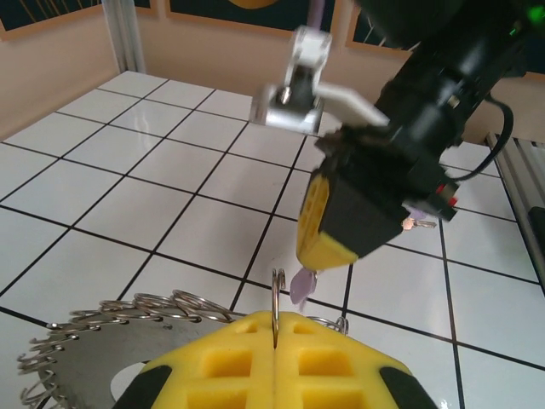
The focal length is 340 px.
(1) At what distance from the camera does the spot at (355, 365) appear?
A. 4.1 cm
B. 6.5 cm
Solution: B.
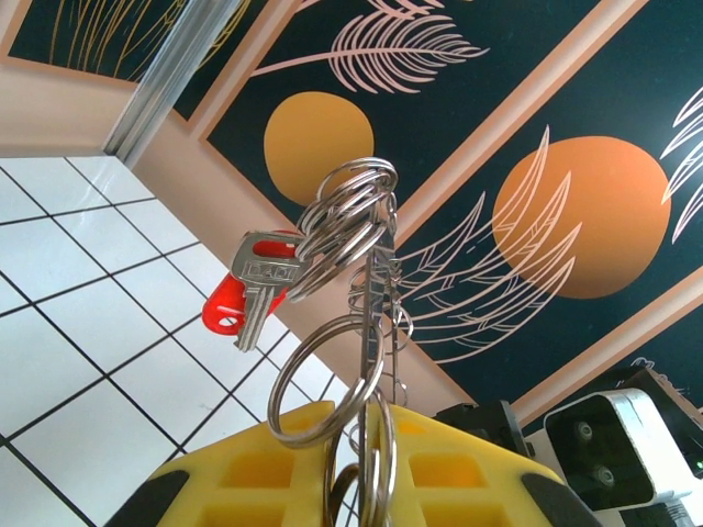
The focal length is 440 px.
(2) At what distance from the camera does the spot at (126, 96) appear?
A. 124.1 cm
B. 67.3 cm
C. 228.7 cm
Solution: B.
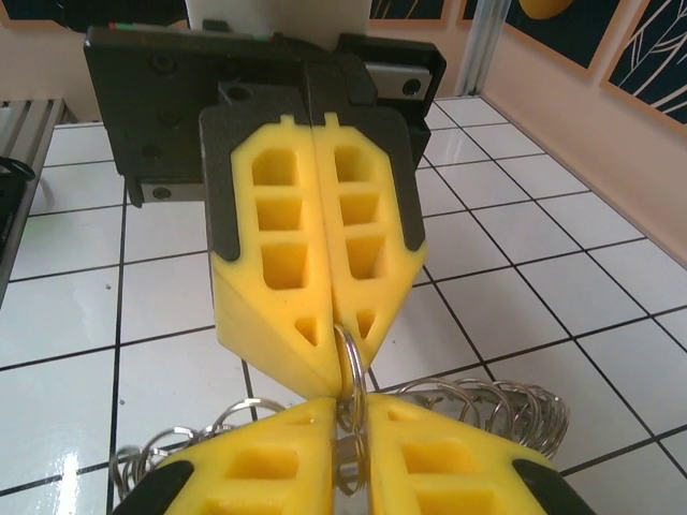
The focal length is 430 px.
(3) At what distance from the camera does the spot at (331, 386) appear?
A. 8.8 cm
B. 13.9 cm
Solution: A.
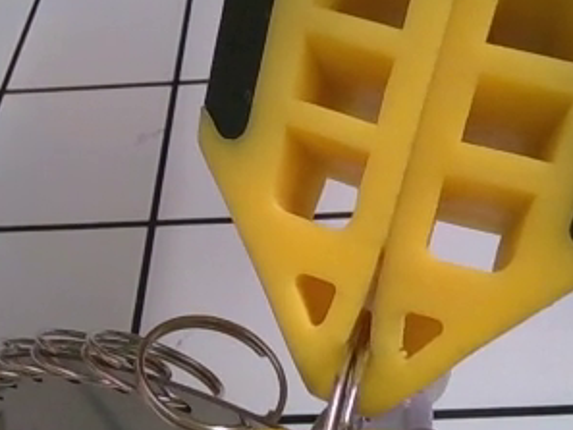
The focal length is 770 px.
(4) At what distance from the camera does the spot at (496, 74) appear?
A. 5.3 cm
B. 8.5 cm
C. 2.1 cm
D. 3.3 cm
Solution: B.
